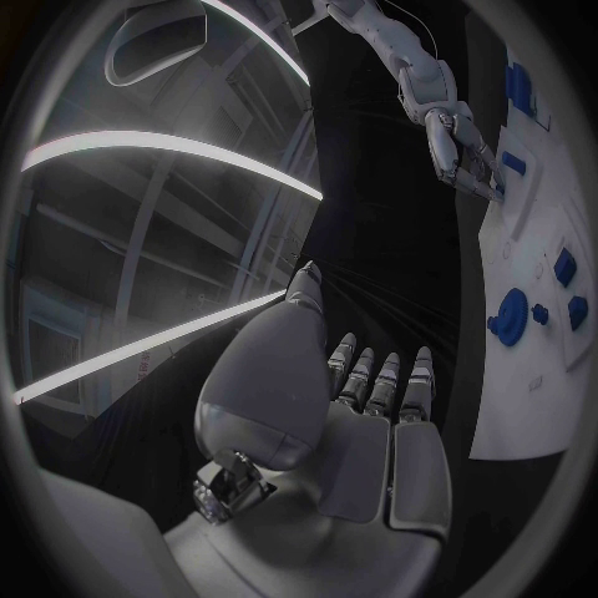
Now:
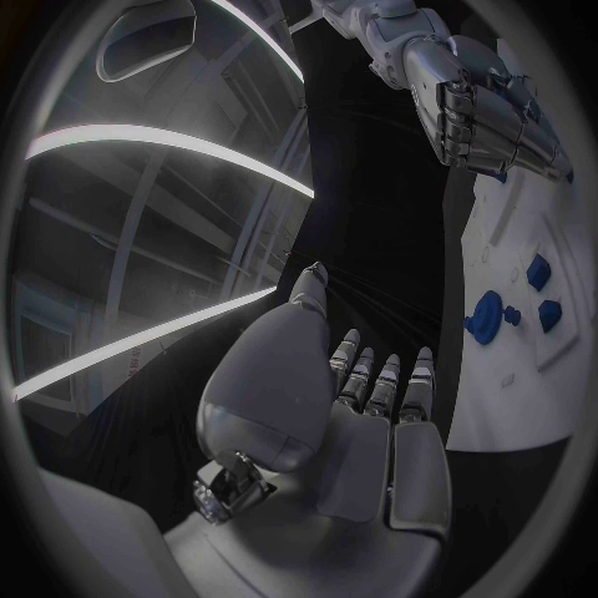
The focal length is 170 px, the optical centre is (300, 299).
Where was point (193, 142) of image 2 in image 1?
[200, 147]
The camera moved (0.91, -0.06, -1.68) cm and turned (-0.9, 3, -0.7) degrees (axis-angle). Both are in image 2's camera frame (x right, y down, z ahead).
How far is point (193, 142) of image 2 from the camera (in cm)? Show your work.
Same point in image 1: (200, 147)
Lens distortion: too large to triangulate
Depth by eye ≈ 109.5 cm
